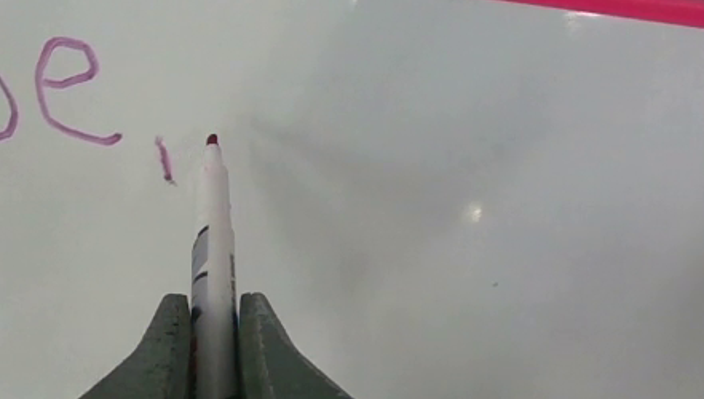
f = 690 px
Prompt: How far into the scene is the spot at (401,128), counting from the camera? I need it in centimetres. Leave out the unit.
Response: 19.8

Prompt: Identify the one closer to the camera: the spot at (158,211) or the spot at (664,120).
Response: spot at (664,120)

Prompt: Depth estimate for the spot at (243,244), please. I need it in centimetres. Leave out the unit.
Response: 22.2

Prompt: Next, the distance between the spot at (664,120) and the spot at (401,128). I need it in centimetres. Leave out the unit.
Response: 6.4

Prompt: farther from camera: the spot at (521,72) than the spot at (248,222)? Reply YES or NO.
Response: NO.

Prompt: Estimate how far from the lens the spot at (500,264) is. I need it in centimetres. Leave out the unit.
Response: 21.2

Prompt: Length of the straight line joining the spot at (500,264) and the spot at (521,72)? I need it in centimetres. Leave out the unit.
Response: 5.7

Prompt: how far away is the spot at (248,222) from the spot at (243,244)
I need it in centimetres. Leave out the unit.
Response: 0.9

